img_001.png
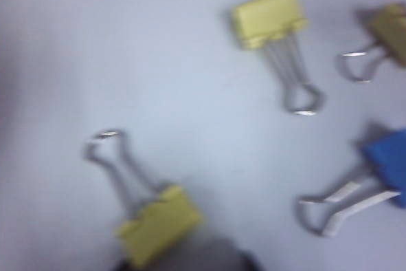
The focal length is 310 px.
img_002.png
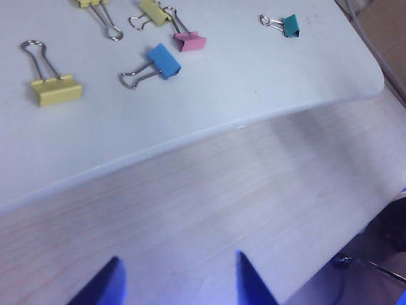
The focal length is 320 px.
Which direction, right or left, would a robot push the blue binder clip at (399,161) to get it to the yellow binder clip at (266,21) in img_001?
Left
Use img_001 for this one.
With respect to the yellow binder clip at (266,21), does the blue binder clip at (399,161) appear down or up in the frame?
Down
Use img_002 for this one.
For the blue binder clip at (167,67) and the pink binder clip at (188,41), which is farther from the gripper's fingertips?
The pink binder clip
